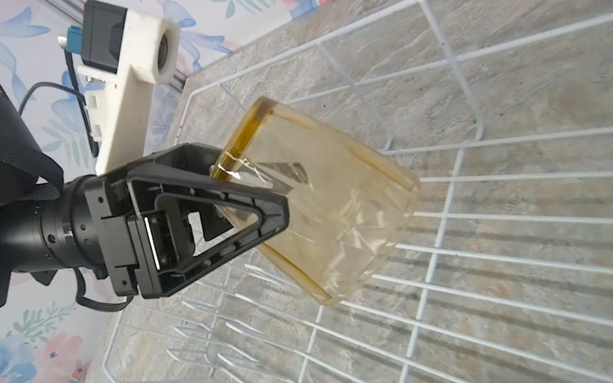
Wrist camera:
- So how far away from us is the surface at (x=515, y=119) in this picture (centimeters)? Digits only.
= 32.7
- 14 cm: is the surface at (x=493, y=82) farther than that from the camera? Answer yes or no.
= yes
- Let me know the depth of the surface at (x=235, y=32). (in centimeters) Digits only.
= 68.4
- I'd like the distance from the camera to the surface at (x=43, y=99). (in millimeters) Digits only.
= 664
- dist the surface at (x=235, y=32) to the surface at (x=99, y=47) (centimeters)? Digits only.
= 52.8
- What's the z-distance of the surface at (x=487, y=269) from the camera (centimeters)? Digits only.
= 29.2
